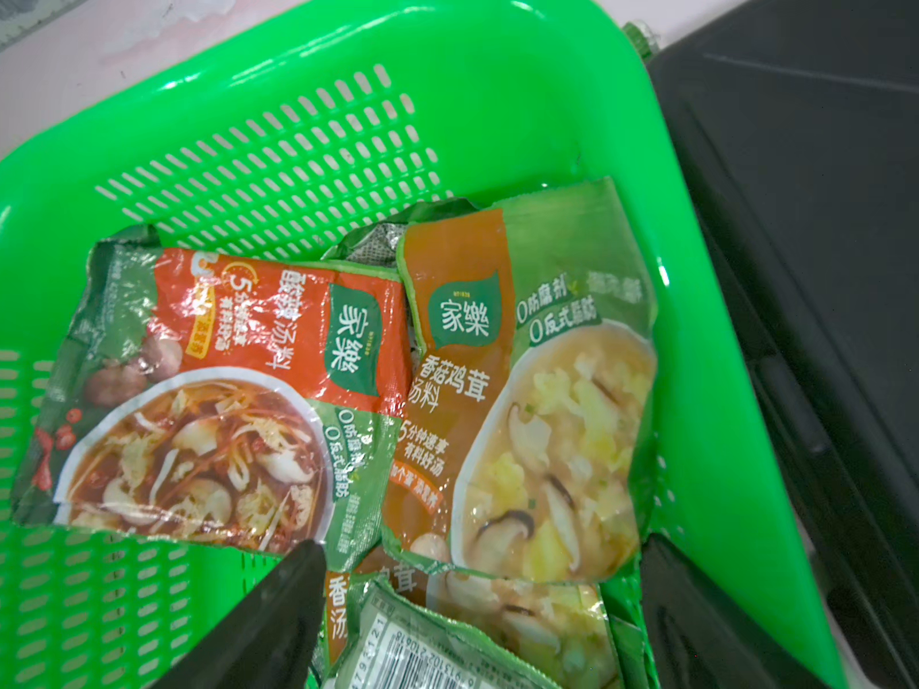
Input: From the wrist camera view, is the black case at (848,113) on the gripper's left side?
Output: no
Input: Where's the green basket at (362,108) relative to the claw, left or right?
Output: Looks like left.
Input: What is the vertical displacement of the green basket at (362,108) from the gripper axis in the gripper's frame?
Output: You need 3.7 inches up.
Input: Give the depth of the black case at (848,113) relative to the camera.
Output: About 4.4 inches.
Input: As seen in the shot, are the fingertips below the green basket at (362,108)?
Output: Yes.
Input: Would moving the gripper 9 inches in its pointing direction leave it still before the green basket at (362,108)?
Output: no
